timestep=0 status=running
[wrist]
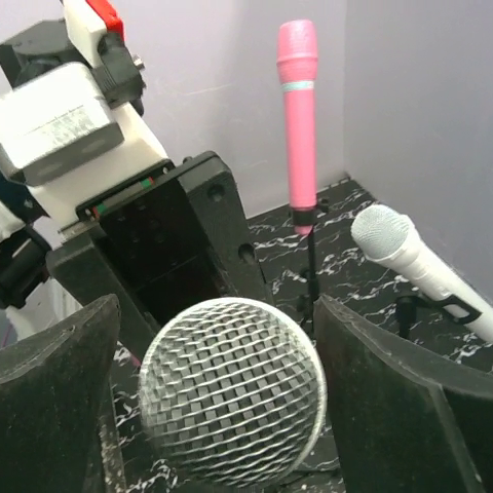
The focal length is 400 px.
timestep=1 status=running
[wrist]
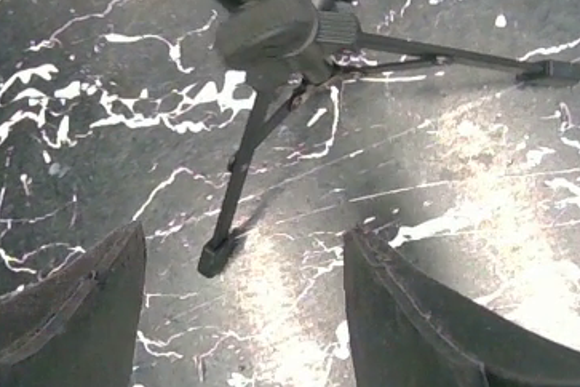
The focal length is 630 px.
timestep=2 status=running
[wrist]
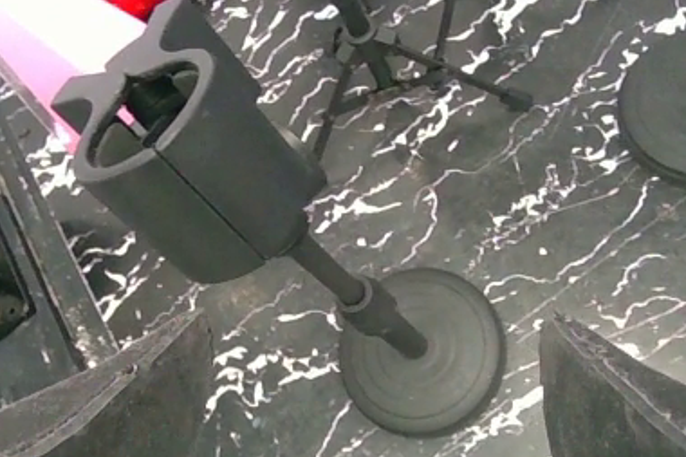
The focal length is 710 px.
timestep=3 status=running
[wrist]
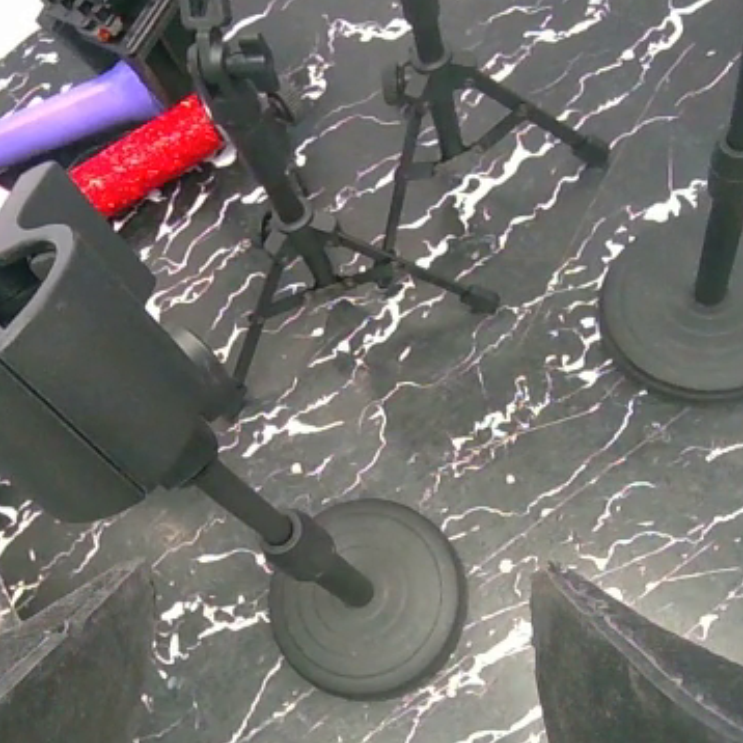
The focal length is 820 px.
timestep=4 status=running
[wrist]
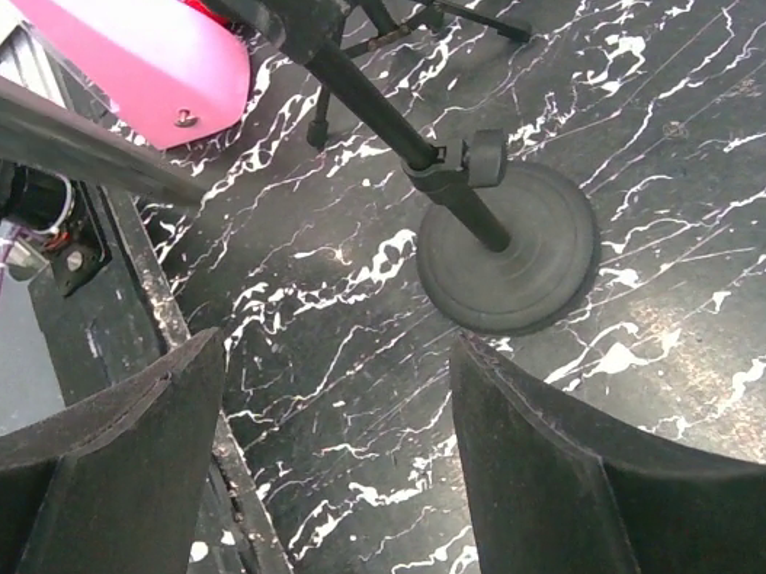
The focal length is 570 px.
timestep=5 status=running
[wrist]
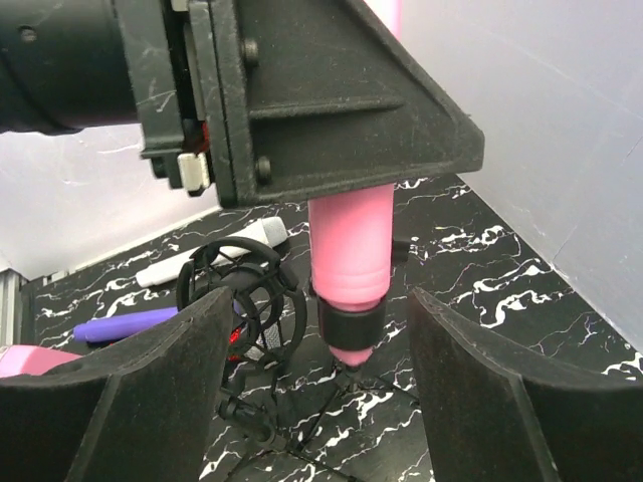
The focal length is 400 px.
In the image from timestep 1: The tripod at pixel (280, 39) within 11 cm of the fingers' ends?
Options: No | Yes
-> Yes
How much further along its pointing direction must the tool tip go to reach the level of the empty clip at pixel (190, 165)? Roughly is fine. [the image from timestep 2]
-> 3 cm.
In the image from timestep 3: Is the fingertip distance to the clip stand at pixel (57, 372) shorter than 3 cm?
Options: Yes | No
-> No
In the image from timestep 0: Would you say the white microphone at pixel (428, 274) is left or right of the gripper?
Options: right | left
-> right
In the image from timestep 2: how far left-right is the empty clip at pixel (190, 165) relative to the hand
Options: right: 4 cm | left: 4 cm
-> left: 4 cm
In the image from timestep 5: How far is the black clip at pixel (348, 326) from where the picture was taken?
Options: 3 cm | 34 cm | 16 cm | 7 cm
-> 16 cm
